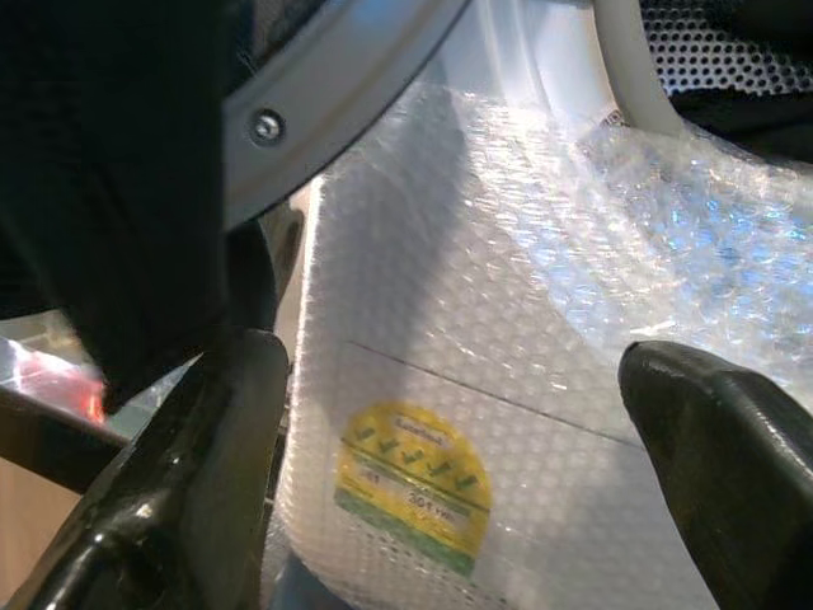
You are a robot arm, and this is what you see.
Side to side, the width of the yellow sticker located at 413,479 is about 0.082 m.
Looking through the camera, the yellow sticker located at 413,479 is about 0.248 m away.
